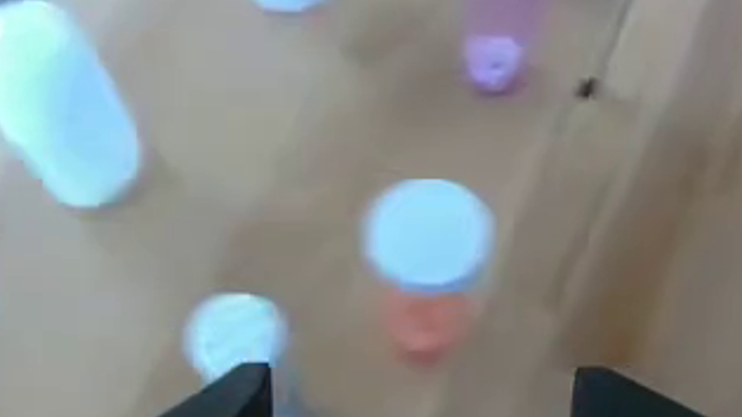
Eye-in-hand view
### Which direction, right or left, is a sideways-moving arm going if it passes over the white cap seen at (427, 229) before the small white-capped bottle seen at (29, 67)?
left

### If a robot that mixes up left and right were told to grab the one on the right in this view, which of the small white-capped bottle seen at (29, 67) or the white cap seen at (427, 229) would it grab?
the small white-capped bottle

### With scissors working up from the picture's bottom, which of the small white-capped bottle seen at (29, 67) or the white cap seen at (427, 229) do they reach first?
the white cap

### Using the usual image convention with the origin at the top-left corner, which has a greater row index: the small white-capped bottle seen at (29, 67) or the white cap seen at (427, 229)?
the white cap

